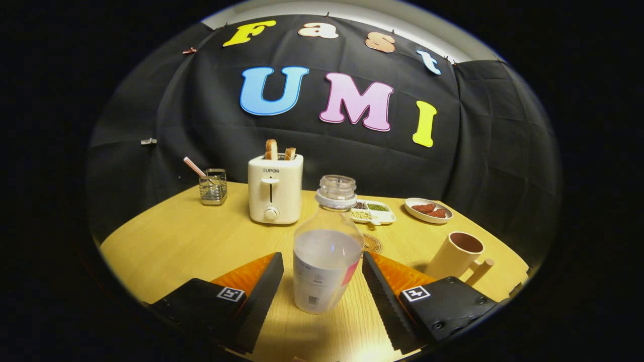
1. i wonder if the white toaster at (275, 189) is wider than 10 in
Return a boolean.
false
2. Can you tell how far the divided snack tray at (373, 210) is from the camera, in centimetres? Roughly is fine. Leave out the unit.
50
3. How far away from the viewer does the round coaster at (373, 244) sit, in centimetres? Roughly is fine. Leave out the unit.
34
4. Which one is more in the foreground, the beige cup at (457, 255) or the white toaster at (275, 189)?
beige cup
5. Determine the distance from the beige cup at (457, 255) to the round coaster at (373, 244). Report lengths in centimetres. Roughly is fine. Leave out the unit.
20
